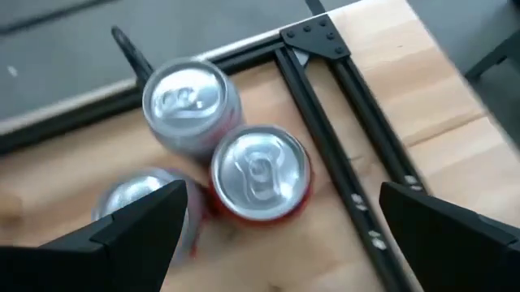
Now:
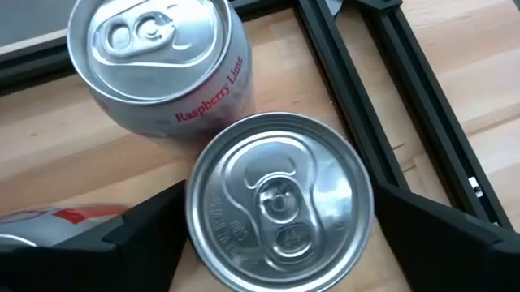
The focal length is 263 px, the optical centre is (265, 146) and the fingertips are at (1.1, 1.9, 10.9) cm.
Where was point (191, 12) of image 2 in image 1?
[205, 84]
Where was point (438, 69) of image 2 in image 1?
[384, 98]
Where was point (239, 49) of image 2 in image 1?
[231, 101]
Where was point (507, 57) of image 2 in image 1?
[435, 87]
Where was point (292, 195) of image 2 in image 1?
[266, 167]
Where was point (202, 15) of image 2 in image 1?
[211, 86]
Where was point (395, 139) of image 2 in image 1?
[354, 152]
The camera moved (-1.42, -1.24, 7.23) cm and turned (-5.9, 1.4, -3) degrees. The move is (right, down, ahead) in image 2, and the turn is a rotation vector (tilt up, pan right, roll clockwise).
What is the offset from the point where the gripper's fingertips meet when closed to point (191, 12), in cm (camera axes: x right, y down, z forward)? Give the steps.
Match in image 1: (205, 84)
Lens distortion: small
Corrected for the turn = (205, 84) rotated by (5.9, -1.4, 3) degrees = (200, 51)
Disparity in y = 51 - 12 = 39 px
Pixels from centre = 51 - 146 = -95 px
Depth = (focal length * move down - pixels from centre * move ahead) / disparity = (263 * (-1.24) - (-95) * 7.23) / 39 = (-326.12 - (-686.85)) / 39 = 360.73 / 39 = 9.2 cm
Right of the camera = (x - centre x) * depth / focal length = (191 - 265) * 9.2 / 263 = -2.6 cm
Down from the camera = (y - centre y) * depth / focal length = (12 - 146) * 9.2 / 263 = -4.7 cm
From the fingertips = (right, down, depth) - fingertips = (-2.6, -4.7, 9.2) - (1.1, 1.9, 10.9) = (-3.7, -6.6, -1.7) cm
Between the fingers? no
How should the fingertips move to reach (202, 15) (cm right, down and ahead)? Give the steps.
Match in image 1: (211, 86)
Lens distortion: small
Corrected for the turn = (211, 86) rotated by (5.9, -1.4, 3) degrees = (207, 53)
Disparity in y = 53 - 15 = 38 px
Pixels from centre = 53 - 146 = -93 px
Depth = (focal length * move down - pixels from centre * move ahead) / disparity = (263 * (-1.24) - (-93) * 7.23) / 38 = (-326.12 - (-672.39)) / 38 = 346.27 / 38 = 9.1 cm
Right of the camera = (x - centre x) * depth / focal length = (202 - 265) * 9.1 / 263 = -2.2 cm
Down from the camera = (y - centre y) * depth / focal length = (15 - 146) * 9.1 / 263 = -4.5 cm
From the fingertips = (right, down, depth) - fingertips = (-2.2, -4.5, 9.1) - (1.1, 1.9, 10.9) = (-3.3, -6.4, -1.8) cm
Between the fingers? no
